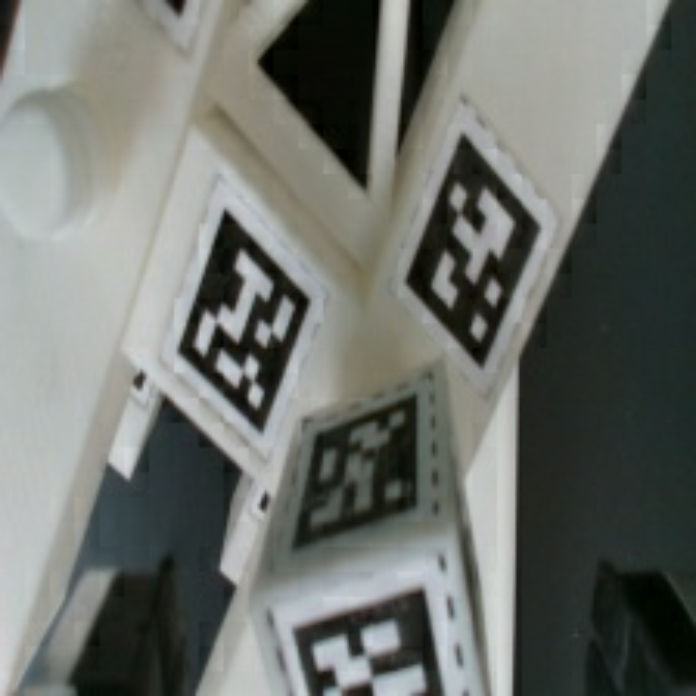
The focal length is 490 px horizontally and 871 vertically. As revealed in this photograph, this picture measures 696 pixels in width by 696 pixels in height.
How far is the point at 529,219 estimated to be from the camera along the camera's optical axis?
99mm

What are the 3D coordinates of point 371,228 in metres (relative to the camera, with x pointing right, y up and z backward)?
(0.004, 0.014, -0.106)

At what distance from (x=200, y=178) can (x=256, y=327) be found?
0.064ft

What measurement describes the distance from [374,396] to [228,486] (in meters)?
0.136

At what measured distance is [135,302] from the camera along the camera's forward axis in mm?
98

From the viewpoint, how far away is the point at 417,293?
0.101 meters

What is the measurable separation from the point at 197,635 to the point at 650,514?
21.0 centimetres

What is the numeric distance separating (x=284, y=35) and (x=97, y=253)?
0.350 ft

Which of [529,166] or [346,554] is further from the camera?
[529,166]

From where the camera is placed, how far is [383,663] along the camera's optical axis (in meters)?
0.071

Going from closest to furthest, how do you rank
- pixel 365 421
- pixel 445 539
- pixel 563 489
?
1. pixel 445 539
2. pixel 365 421
3. pixel 563 489

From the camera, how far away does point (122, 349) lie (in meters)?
0.100

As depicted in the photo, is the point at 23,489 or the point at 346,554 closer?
the point at 346,554

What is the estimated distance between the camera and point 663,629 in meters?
0.071

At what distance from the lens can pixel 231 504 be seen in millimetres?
211

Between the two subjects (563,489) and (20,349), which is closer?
(20,349)

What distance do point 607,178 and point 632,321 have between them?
1.47 inches

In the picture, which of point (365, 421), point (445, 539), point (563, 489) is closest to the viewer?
point (445, 539)

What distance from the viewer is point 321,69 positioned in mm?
187

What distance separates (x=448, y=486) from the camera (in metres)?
0.071

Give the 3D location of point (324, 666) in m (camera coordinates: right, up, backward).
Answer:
(-0.004, -0.027, -0.072)

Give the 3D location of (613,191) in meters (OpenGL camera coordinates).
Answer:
(0.106, 0.035, -0.200)
